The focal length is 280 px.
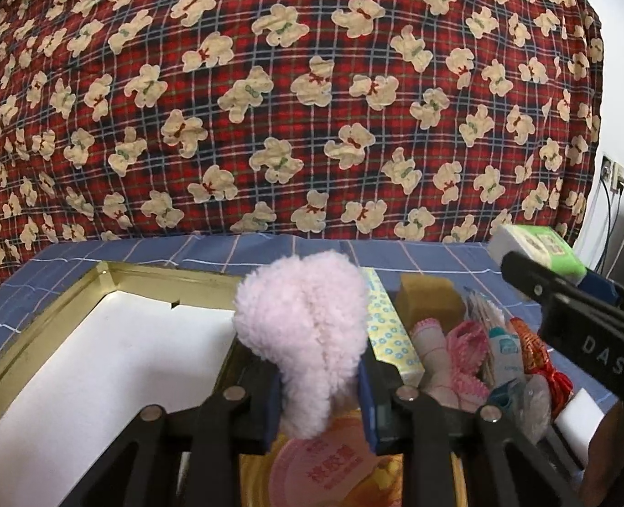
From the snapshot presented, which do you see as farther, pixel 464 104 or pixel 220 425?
pixel 464 104

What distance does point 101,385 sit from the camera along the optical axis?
0.157 metres

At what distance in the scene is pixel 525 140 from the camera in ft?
1.259

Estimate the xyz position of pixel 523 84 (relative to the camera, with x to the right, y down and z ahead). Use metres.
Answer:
(0.394, -0.331, 0.340)

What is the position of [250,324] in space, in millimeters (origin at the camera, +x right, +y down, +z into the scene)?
(-23, 26, 99)

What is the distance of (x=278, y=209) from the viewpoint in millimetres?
432

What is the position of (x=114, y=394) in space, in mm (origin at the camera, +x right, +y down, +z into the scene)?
(-154, 105, 153)

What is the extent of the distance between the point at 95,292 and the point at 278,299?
266 mm

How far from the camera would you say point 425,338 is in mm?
187

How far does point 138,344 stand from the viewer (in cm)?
20.4

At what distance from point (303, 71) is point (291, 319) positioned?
1.176ft

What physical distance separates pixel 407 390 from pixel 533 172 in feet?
1.941

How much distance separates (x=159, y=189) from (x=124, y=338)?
0.852 ft

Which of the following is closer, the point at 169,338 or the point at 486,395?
the point at 486,395

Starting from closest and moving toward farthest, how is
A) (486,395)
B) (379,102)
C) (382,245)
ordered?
(486,395)
(379,102)
(382,245)

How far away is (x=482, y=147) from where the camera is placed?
15.96 inches

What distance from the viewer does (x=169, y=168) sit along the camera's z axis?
370 mm

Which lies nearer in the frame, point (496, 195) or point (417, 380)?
point (417, 380)

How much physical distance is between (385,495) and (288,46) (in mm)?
448

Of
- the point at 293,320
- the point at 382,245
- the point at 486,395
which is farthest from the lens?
the point at 382,245

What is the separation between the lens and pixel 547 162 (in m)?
0.414

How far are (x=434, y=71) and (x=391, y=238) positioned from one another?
0.302 meters

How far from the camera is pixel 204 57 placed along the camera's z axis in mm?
296
